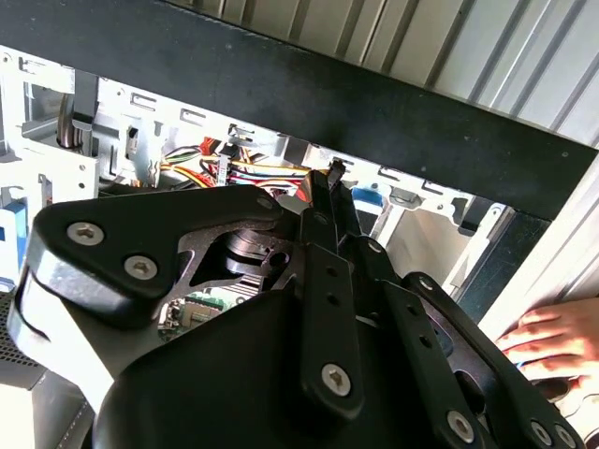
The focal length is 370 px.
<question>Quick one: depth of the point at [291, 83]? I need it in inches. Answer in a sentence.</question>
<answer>The camera is separated from the point at [291, 83] by 5.9 in.</answer>
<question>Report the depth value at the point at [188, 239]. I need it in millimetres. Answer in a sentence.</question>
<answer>The camera is separated from the point at [188, 239] by 89 mm.</answer>
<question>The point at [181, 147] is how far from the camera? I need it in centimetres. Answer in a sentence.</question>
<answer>The point at [181, 147] lies at roughly 31.8 cm from the camera.</answer>
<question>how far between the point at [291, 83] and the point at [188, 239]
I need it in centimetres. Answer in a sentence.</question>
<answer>The distance separating the point at [291, 83] and the point at [188, 239] is roughly 8.8 cm.</answer>
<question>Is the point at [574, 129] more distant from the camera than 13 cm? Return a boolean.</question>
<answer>true</answer>
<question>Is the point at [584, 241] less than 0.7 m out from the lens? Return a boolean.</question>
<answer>true</answer>
